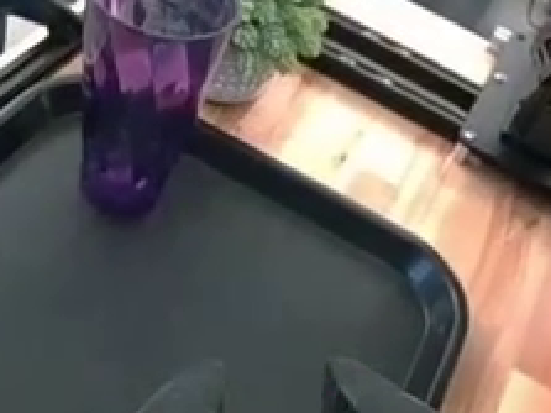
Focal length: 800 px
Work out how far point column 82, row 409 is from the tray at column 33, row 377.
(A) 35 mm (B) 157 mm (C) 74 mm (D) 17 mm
(A) 35 mm
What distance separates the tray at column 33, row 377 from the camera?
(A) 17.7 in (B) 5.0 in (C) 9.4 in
(A) 17.7 in
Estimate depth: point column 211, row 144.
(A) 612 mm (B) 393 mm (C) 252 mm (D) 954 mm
(A) 612 mm
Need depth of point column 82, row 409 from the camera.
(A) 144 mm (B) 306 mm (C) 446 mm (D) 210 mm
(C) 446 mm
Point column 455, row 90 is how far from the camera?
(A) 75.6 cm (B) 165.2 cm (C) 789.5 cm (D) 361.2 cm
(A) 75.6 cm
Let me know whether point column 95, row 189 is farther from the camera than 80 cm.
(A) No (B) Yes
(A) No
